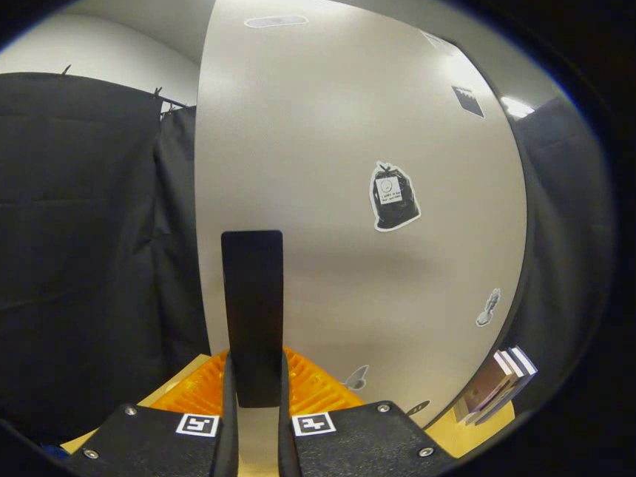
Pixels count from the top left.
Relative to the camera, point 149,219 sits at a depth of 34.6 inches.
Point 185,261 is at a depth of 35.8 inches.
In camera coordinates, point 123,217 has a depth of 30.7 inches.
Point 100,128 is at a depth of 24.3 inches.
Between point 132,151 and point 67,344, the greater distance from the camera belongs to point 132,151.
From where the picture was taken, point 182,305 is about 35.5 inches away.
